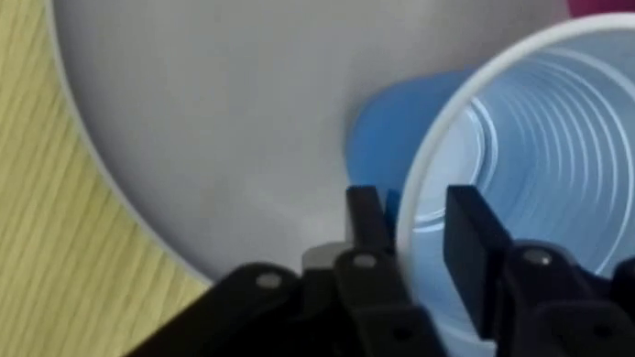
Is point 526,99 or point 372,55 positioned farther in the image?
point 372,55

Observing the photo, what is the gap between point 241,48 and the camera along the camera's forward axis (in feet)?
0.813

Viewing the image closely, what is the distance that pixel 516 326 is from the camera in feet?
0.407

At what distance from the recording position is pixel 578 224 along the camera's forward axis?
216 mm

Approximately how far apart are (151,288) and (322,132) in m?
0.089

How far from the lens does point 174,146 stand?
24.6 cm

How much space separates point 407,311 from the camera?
10.4cm

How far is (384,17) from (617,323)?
176 millimetres

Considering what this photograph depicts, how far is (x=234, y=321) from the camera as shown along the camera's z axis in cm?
10.8

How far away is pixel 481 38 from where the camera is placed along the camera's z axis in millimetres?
262

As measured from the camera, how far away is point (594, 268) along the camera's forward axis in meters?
0.205

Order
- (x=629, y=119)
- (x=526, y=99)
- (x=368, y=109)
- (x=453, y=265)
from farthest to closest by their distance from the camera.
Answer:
1. (x=368, y=109)
2. (x=526, y=99)
3. (x=629, y=119)
4. (x=453, y=265)

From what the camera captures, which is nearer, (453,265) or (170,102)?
(453,265)

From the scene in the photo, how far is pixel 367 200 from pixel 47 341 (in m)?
0.160

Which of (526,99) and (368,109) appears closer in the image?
(526,99)

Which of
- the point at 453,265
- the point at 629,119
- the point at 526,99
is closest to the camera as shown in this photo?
the point at 453,265

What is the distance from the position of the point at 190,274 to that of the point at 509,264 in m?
0.149

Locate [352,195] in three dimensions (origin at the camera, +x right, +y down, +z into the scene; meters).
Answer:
(0.008, 0.004, 0.163)

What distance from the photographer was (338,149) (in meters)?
0.259

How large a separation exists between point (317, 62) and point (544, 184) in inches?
3.64

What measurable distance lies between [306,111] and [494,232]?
12.7 cm

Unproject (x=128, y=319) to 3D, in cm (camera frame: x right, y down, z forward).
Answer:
(-7.3, 5.4, 25.7)

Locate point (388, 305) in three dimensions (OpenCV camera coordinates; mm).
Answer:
(11, 20, 109)
